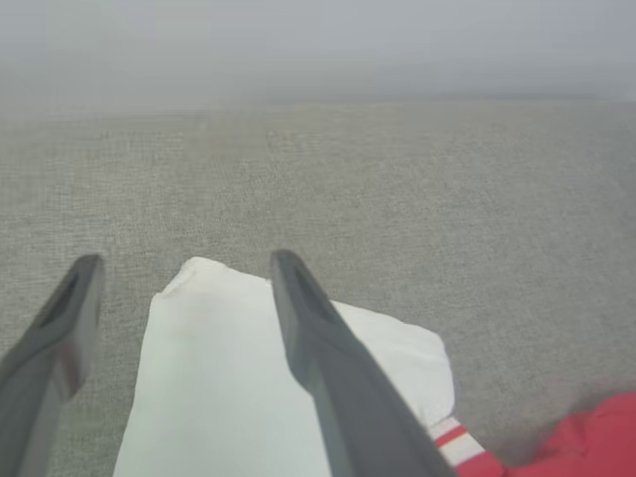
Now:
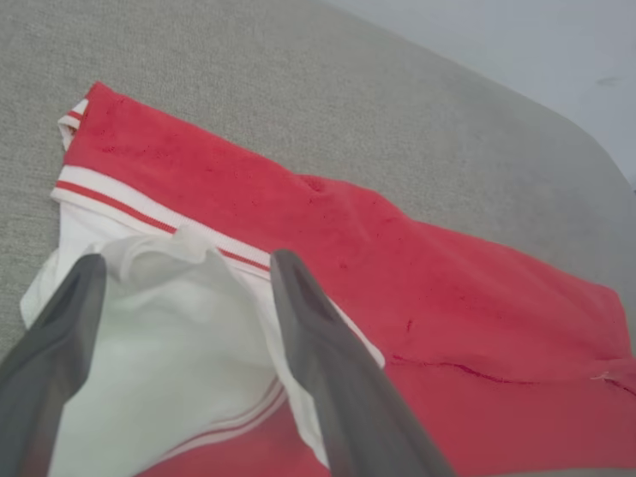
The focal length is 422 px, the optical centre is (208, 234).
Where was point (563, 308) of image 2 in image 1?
out of view
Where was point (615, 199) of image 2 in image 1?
out of view
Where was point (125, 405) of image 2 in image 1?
out of view
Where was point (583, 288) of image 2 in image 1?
out of view
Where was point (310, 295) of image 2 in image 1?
on the gripper
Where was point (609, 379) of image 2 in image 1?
out of view
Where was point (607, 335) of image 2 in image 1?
out of view
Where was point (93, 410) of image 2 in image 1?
out of view
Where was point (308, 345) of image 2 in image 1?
on the gripper
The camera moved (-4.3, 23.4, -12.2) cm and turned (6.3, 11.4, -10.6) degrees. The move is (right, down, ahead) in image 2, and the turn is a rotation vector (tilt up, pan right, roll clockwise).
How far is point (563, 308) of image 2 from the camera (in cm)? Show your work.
Same point in image 1: out of view, so can't triangulate
Depth: about 30.0 cm
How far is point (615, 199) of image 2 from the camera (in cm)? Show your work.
Same point in image 1: out of view, so can't triangulate
Depth: about 46.8 cm
